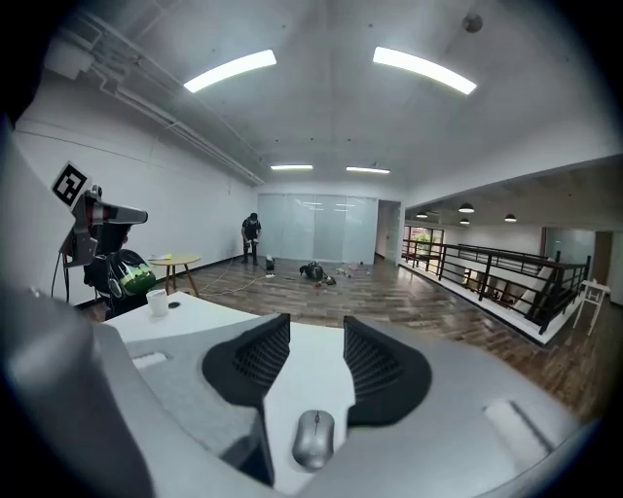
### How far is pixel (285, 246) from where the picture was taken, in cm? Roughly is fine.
477 cm.

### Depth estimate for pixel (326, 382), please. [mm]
242 mm.

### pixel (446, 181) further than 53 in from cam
Yep.

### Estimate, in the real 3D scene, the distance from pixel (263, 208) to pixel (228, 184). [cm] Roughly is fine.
148 cm.

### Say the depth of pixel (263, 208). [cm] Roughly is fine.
467 cm.

